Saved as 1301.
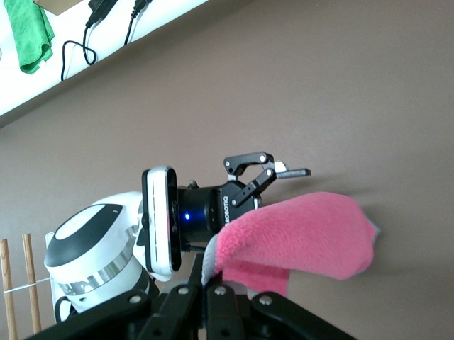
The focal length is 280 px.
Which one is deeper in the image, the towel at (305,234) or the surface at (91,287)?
surface at (91,287)
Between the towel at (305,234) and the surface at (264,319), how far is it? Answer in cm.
8.9
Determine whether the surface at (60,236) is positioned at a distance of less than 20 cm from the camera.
No.
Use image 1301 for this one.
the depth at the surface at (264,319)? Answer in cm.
10.3
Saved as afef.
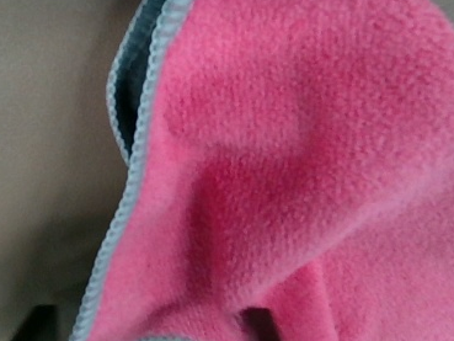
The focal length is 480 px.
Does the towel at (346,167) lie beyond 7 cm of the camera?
Yes.
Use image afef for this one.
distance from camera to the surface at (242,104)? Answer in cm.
12.1
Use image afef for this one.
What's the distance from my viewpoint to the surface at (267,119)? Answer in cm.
12.4
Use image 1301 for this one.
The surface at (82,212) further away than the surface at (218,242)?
Yes.
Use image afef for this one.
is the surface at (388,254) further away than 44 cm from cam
No.
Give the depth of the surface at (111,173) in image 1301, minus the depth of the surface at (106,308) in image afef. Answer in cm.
57.7
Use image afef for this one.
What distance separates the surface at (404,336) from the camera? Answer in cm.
20.9
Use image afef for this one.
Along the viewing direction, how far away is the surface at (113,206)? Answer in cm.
14.7
